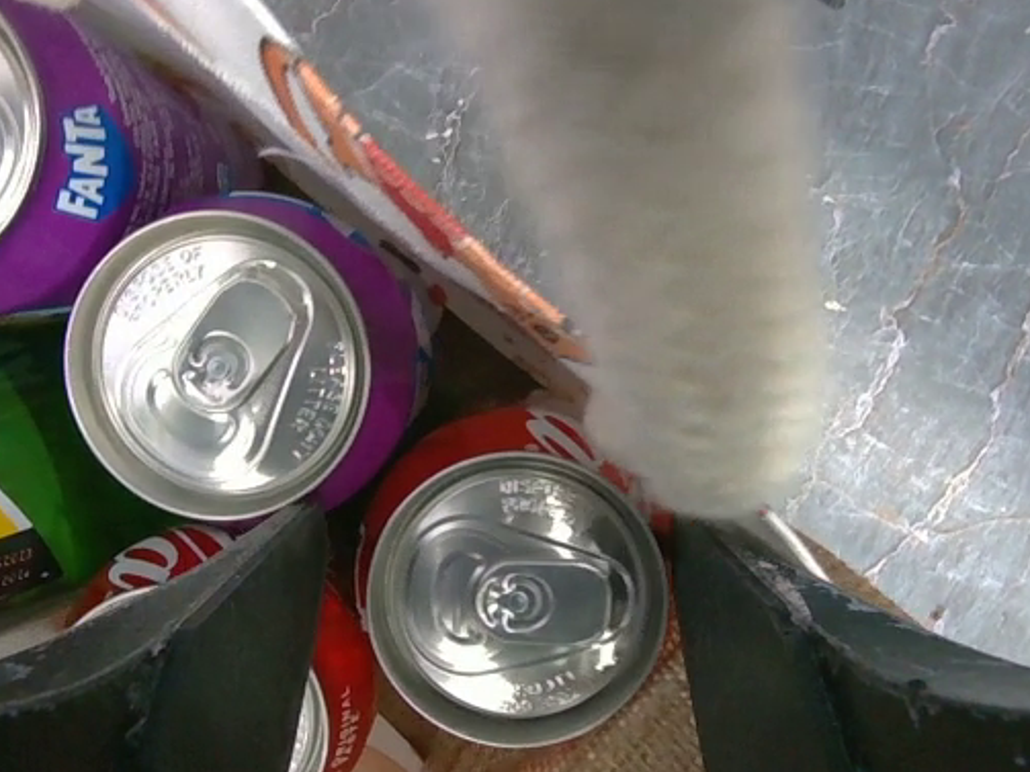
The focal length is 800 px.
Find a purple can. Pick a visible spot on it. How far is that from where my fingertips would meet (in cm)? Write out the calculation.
Where the fingertips would meet: at (493, 513), depth ≈ 14.9 cm
Purple can: at (250, 349), depth ≈ 14.0 cm
Forward = object depth - fingertip depth = 14.0 - 14.9 = -0.9 cm
Right of the fingertips ≈ -4.3 cm
Down from the fingertips ≈ -3.0 cm
Straight-line distance = √(forward² + right² + down²) = √((-0.9)² + (-4.3)² + (-3.0)²) = 5.3 cm
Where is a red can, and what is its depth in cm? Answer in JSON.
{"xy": [336, 719], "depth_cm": 15.5}
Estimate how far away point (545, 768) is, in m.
0.143
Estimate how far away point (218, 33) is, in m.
0.113
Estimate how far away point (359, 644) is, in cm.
16.2
